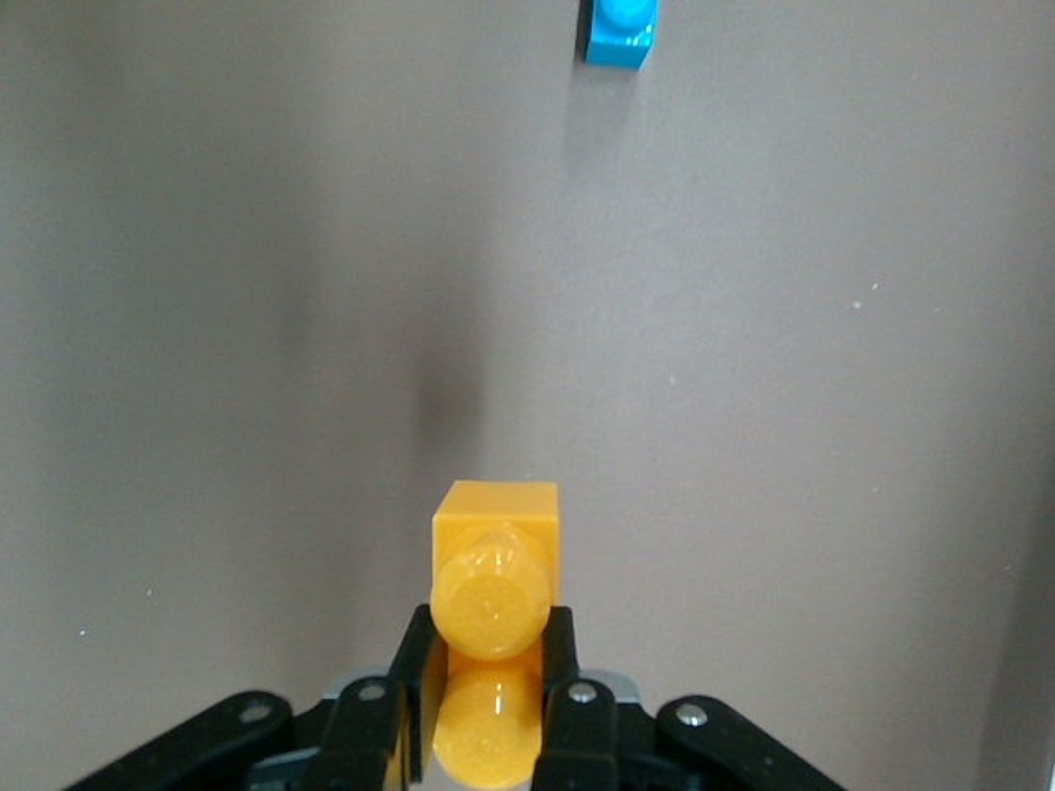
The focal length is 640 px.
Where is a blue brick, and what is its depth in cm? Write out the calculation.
Pixel: (620, 28)
Edges: (591, 29), (653, 35)
Size in pixels = sqrt((653 - 591)^2 + (35 - 29)^2) = 62 px
True size ≈ 3.1 cm
Distance from the camera = focal length * true size / size in pixels = 640 * 3.1 / 62 = 32.0 cm
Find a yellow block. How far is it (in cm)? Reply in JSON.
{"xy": [497, 554], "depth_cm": 13.8}
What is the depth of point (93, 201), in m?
0.369
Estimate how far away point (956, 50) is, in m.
0.347
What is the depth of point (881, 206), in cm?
36.4
